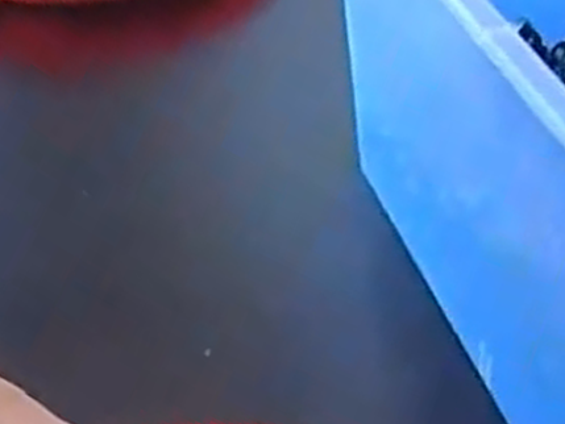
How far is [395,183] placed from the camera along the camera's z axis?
1.315 feet

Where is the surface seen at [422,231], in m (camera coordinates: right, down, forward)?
(0.050, 0.007, 0.385)

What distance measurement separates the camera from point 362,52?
39.4cm

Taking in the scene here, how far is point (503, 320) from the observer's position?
327 millimetres

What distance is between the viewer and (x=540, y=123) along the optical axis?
0.242 m

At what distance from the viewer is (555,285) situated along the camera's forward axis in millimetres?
279

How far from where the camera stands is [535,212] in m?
0.274

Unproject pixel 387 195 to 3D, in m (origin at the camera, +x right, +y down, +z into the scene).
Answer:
(0.040, -0.007, 0.411)

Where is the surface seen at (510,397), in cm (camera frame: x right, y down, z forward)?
(7.1, 5.8, 34.0)

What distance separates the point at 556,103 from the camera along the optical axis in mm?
237

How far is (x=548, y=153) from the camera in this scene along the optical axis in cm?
24.5

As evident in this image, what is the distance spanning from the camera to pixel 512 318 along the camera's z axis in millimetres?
318

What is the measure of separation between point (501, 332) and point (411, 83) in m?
0.088
